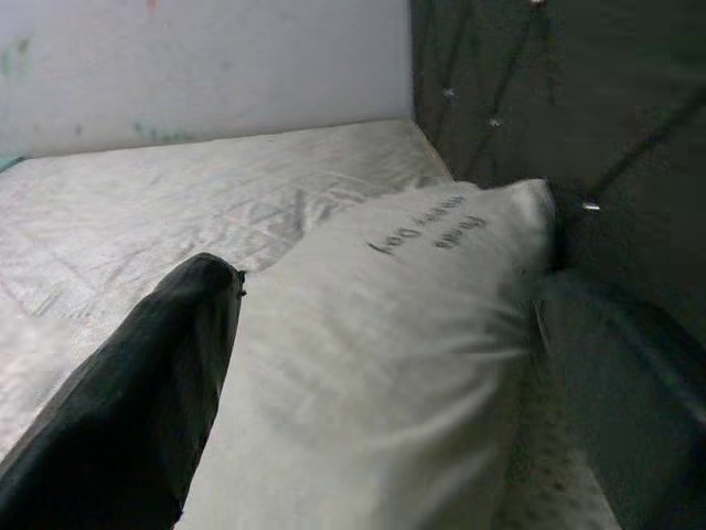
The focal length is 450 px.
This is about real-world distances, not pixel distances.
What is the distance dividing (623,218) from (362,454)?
30.7 cm

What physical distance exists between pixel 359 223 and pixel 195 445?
0.434 metres

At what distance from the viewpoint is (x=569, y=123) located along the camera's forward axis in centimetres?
47.2

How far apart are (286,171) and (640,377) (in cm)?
105.7

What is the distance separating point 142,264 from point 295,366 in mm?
563

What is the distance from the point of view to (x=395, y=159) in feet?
3.513

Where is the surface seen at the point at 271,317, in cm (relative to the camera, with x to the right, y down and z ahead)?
(-6.8, 4.7, 37.7)

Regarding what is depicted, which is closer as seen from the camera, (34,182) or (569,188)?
(569,188)

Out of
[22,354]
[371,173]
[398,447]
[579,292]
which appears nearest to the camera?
[579,292]

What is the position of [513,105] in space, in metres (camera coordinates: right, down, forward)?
(0.215, -0.208, 0.604)

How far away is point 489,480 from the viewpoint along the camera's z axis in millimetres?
288

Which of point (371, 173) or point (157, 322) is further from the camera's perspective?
point (371, 173)

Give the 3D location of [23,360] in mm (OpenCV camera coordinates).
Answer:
(-439, 133, 602)

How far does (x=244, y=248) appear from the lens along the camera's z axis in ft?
2.613

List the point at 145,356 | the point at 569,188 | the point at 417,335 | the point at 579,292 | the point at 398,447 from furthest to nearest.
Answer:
1. the point at 569,188
2. the point at 417,335
3. the point at 398,447
4. the point at 579,292
5. the point at 145,356

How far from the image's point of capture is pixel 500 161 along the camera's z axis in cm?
66.9

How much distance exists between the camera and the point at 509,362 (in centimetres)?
35.8

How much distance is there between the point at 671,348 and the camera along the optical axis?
6.7 cm

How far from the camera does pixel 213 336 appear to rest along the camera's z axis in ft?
0.273

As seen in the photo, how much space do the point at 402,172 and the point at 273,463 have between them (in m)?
0.811

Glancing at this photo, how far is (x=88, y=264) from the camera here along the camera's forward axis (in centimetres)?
80.3

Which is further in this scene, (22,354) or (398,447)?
(22,354)

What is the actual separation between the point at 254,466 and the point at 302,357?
0.085m
